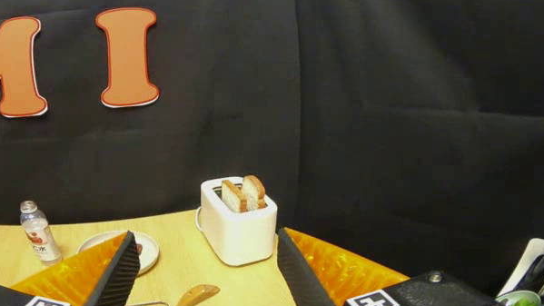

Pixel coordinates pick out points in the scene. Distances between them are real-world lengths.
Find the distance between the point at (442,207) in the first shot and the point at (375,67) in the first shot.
Taking depth into account, the point at (442,207) in the first shot and the point at (375,67) in the first shot are 46.2 cm apart.

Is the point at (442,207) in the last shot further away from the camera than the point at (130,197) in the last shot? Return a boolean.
false

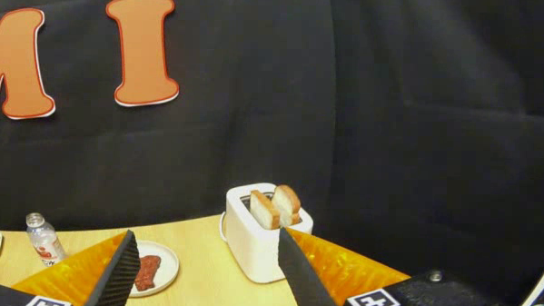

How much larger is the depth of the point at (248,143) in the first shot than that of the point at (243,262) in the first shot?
The depth offset of the point at (248,143) in the first shot relative to the point at (243,262) in the first shot is 35.4 cm.

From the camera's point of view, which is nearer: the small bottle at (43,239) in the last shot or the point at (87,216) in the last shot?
Of the point at (87,216) in the last shot and the small bottle at (43,239) in the last shot, the one nearer the lens is the small bottle at (43,239) in the last shot.

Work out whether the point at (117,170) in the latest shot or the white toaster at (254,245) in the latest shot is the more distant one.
Of the point at (117,170) in the latest shot and the white toaster at (254,245) in the latest shot, the more distant from the viewpoint is the point at (117,170) in the latest shot.

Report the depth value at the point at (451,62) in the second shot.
The point at (451,62) in the second shot appears at a camera distance of 55.8 cm.

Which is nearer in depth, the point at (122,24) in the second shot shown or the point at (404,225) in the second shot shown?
The nearer to the camera, of the point at (122,24) in the second shot shown and the point at (404,225) in the second shot shown, is the point at (122,24) in the second shot shown.

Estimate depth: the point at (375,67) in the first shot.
Looking through the camera, the point at (375,67) in the first shot is about 74.3 cm away.

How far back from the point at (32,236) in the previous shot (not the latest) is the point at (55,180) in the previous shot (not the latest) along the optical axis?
Relative to the point at (32,236) in the previous shot (not the latest), the point at (55,180) in the previous shot (not the latest) is further back by 21.5 cm.

